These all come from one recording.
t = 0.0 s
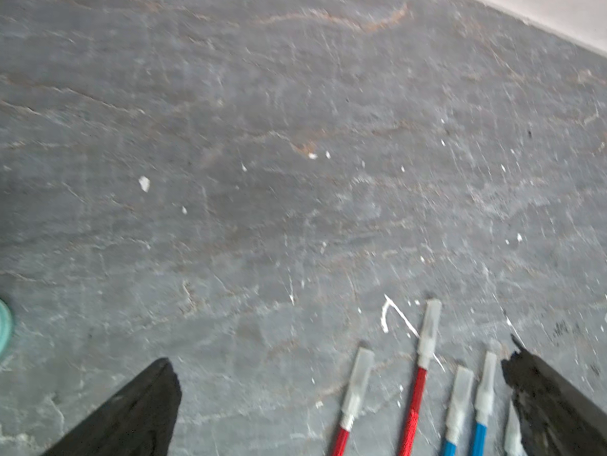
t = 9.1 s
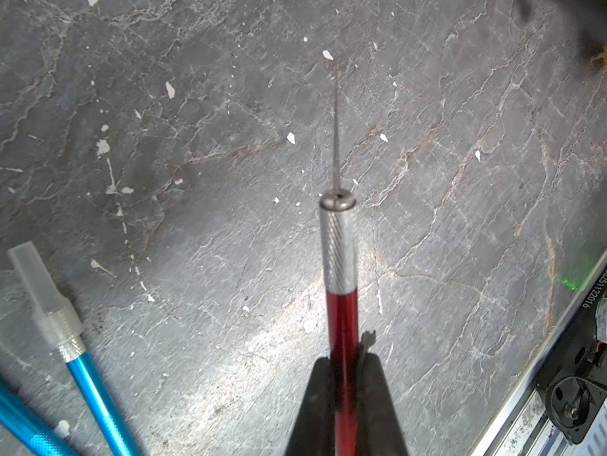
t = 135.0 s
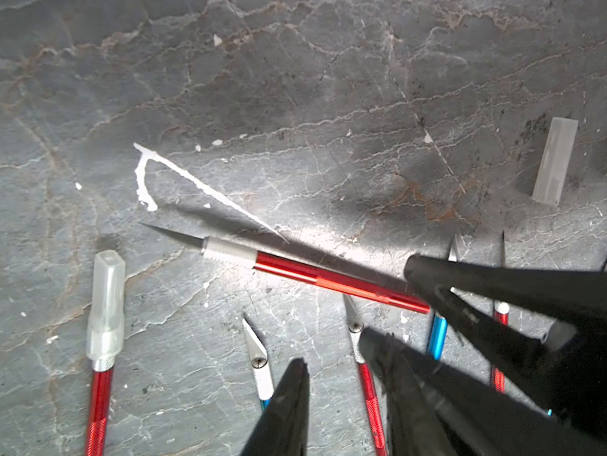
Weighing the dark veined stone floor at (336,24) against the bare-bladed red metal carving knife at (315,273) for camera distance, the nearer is the dark veined stone floor.
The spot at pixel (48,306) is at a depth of 6.0 inches.
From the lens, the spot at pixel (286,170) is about 5.6 inches away.
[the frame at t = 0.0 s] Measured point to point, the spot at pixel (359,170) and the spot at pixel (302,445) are 7.7 inches apart.
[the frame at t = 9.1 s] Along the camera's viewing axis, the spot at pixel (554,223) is 10.1 inches out.
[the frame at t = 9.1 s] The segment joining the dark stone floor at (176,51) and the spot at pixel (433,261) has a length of 7.2 inches.
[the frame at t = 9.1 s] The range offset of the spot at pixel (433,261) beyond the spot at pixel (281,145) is 1.5 inches.
